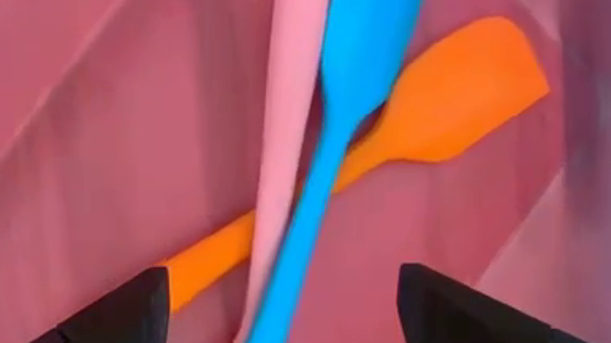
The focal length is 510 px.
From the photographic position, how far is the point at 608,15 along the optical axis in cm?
20.2

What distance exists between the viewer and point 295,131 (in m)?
0.171

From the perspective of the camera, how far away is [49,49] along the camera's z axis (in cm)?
16.1

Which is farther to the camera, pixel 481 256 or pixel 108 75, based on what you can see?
pixel 481 256

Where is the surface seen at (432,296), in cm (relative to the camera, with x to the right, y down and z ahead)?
(2.2, 2.2, 9.2)

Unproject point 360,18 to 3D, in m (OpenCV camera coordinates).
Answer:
(0.018, -0.051, 0.178)

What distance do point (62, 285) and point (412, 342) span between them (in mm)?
124

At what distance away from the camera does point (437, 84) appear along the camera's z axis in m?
0.197

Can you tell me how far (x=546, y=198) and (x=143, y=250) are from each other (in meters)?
0.163

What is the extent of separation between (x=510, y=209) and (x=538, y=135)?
0.104 ft

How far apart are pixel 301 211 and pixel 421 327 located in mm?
83

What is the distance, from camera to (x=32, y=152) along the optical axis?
0.161m

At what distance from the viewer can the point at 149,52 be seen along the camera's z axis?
170 millimetres

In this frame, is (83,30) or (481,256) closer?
(83,30)

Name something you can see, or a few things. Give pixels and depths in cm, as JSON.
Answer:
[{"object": "pink utensil", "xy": [280, 149], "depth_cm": 17.1}]

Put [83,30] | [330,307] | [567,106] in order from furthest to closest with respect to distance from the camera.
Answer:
1. [567,106]
2. [330,307]
3. [83,30]

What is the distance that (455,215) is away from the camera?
0.690 ft

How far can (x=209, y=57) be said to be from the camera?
0.580ft
